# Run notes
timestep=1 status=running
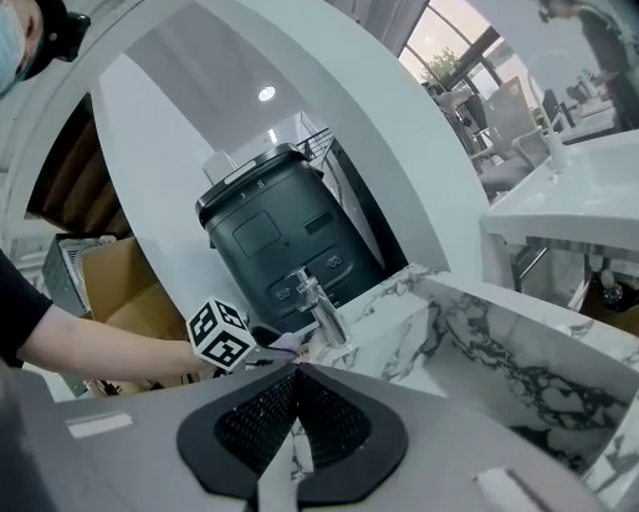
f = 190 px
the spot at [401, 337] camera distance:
31.3 cm.
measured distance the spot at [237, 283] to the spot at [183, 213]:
53.9 cm.
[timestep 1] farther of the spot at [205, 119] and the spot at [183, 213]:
The spot at [205, 119].
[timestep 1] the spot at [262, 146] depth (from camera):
473.2 cm.
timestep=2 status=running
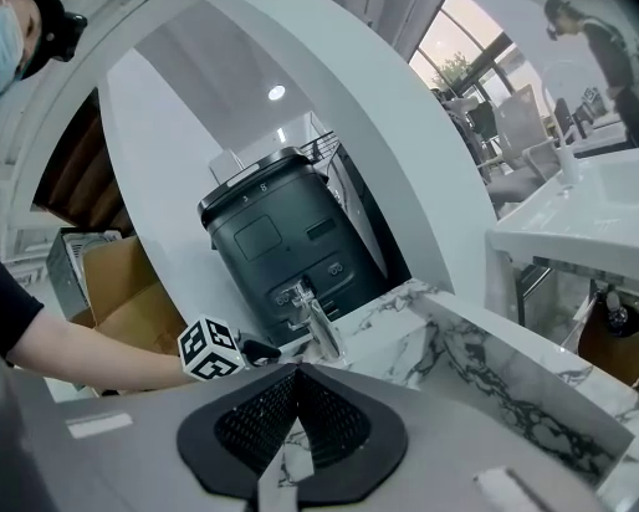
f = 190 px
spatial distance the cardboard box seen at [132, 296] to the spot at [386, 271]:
114.3 cm.
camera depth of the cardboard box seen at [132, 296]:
53.3 cm.
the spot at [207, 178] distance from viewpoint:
137.4 cm.
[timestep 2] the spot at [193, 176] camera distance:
113.5 cm.
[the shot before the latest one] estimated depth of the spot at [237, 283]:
73.7 cm.
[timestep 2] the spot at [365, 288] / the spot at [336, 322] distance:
35.1 cm.
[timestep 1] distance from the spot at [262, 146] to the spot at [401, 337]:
569.9 cm.
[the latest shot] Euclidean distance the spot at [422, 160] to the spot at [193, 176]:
140.4 cm.
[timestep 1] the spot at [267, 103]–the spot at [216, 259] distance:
508.9 cm.
